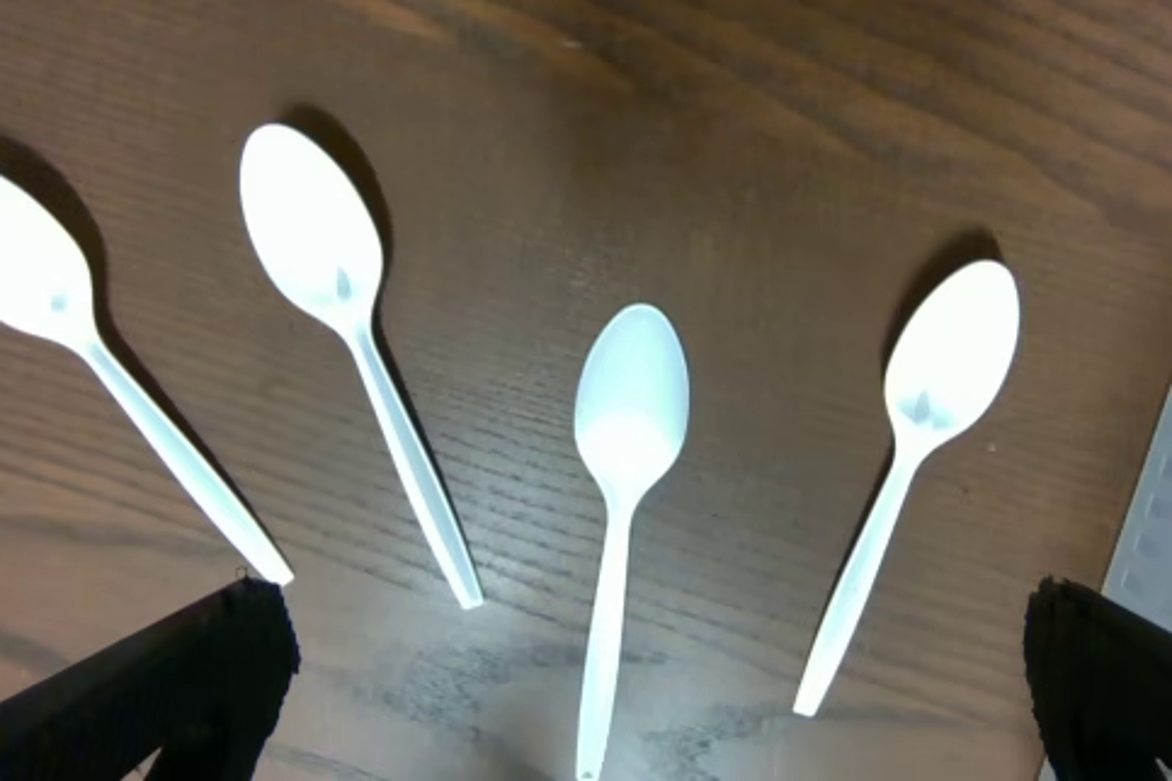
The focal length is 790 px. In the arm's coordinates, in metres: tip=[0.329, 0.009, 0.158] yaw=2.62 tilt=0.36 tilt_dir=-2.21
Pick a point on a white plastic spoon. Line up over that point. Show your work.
White plastic spoon: pixel (634, 389)
Spot straight below the gripper: (624, 400)
Gap right in the image ≈ 0.004 m
Gap up in the image ≈ 0.003 m
Image right, in the arm's axes = (cos(yaw), sin(yaw)) = (cos(2.62), sin(2.62)) = (-0.867, 0.498)
Image up, in the arm's axes = (-sin(yaw), cos(yaw)) = (-0.498, -0.867)
Move = gap right · image right + gap up · image up = 0.004 · (-0.867, 0.498) + 0.003 · (-0.498, -0.867) = (-0.005, -0.001) m
Target = tip + move = (0.329, 0.009) + (-0.005, -0.001) = (0.324, 0.008) m
Distance to move = √((-0.005)² + (-0.001)²) = 0.005 m
Lined up already (within 0.02 m)? 0.005 < 0.02, so yes
